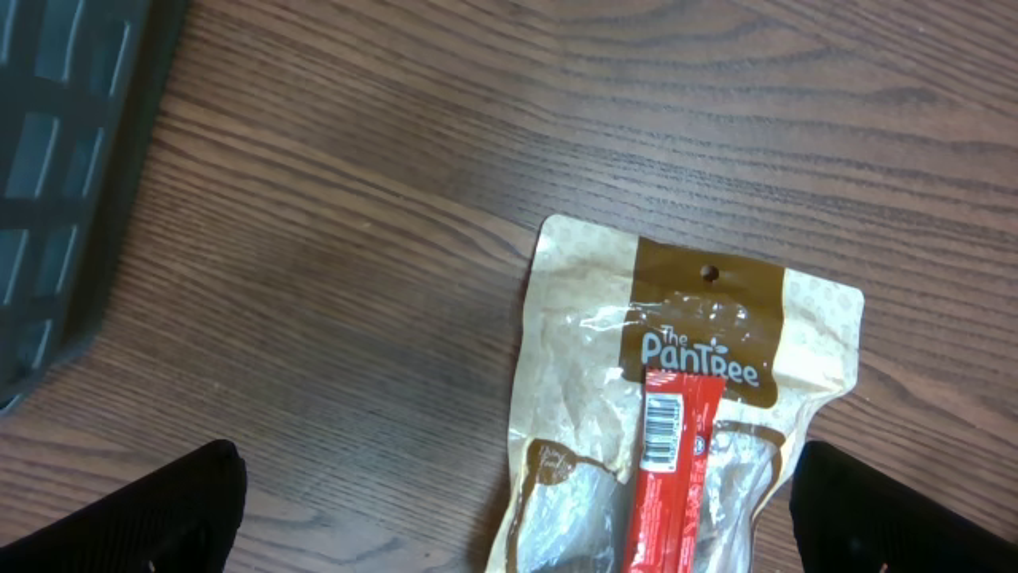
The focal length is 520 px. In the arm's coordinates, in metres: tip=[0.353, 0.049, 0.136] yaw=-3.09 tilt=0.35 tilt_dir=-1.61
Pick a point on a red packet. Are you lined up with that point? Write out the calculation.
Red packet: pixel (679, 395)
Going straight down, the gripper lands at: (497, 326)
Error right in the picture ≈ 0.076 m
Error up in the picture ≈ -0.022 m
Picture right, in the arm's axes = (cos(yaw), sin(yaw)) = (cos(-3.09), sin(-3.09)) = (-0.999, -0.052)
Picture up, in the arm's axes = (-sin(yaw), cos(yaw)) = (0.052, -0.999)
Move = error right * picture right + error up * picture up = 0.076 * (-0.999, -0.052) + (-0.022) * (0.052, -0.999) = (-0.077, 0.018) m
Goal = tip + move = (0.353, 0.049) + (-0.077, 0.018) = (0.276, 0.067) m
Distance to move = sqrt((-0.077)^2 + 0.018^2) = 0.079 m
Lined up (within 0.02 m)? 0.079 >= 0.02, so no
